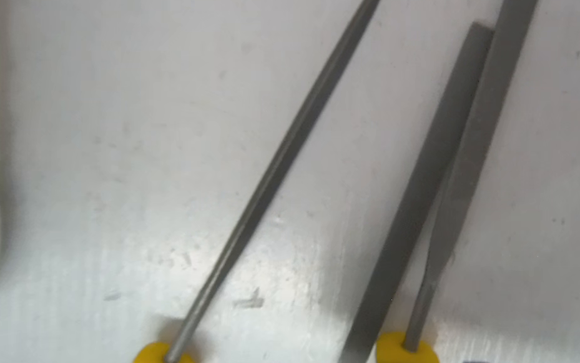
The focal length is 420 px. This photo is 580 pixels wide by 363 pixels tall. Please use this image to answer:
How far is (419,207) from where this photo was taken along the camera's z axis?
0.101 metres

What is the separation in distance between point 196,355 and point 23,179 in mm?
64

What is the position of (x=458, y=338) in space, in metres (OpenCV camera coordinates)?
(0.045, 0.038, 0.109)

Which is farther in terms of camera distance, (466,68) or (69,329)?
(69,329)

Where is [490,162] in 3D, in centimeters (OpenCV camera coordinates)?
(4.8, -0.4, 9.5)

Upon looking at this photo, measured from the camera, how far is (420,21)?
0.090 m

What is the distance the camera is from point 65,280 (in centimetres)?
12.6

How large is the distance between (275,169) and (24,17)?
70 millimetres

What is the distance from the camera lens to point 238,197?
0.110m

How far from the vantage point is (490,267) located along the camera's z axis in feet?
0.336

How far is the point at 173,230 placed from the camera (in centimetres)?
11.6

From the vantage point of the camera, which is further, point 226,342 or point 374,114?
point 226,342

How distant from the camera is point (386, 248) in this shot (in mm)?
106

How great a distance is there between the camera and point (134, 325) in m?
0.126

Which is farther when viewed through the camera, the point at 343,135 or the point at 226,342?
the point at 226,342

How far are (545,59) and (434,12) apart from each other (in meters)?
0.027

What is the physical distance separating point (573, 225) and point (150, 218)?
10.6 centimetres

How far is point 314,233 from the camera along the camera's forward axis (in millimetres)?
109

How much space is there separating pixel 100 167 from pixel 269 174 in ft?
0.145

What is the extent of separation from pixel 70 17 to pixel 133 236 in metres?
0.053

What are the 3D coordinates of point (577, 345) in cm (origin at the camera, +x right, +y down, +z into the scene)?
(7.4, 3.9, 10.4)
